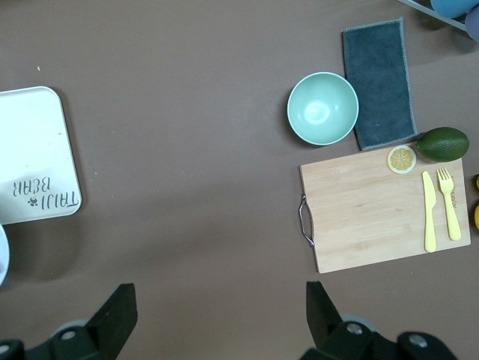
Operator: Depth of the wooden cutting board located at (382, 211) from the viewer?
Robot: 600 mm
Operator: Is the wooden cutting board located at (382, 211)'s width under 140 mm? Answer yes or no.
Robot: No
Operator: Along the viewing direction, how far away is the mint green bowl located at (322, 109)?
Robot: 578 mm
